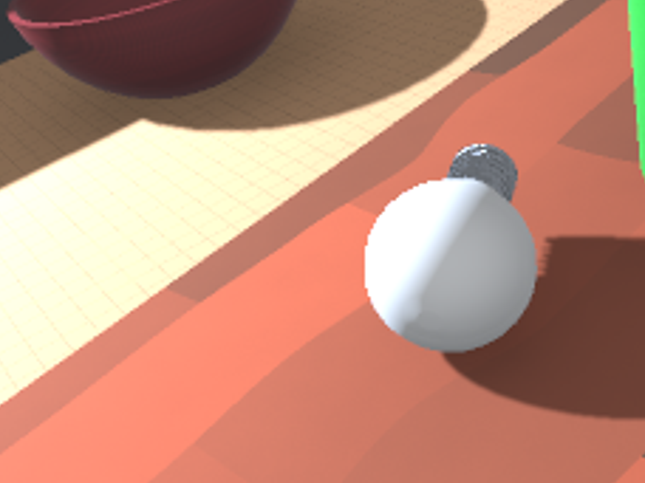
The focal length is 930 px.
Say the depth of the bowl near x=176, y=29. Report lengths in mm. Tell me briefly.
It's about 333 mm away.
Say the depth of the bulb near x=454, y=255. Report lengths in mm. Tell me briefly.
It's about 181 mm away.
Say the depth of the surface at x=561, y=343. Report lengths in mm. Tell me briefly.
It's about 196 mm away.
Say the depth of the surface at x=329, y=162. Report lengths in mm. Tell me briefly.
It's about 298 mm away.
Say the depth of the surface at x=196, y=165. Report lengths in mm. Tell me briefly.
It's about 323 mm away.
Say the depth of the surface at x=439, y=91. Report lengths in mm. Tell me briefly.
It's about 317 mm away.
